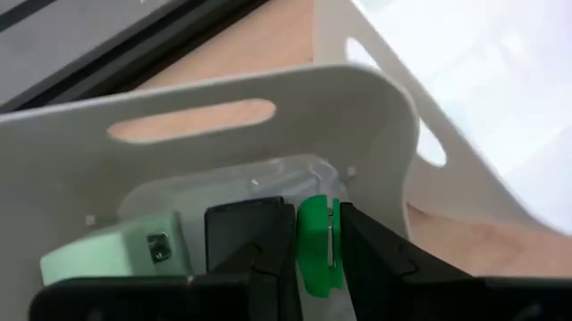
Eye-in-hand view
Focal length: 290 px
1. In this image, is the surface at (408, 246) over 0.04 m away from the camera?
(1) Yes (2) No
(1) Yes
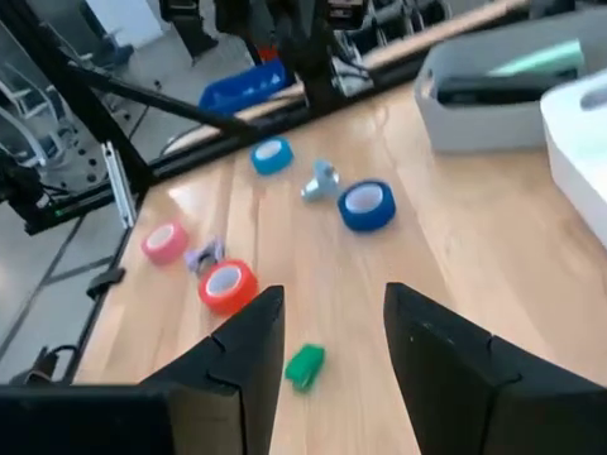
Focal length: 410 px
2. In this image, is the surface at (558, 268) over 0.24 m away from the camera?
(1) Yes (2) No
(1) Yes
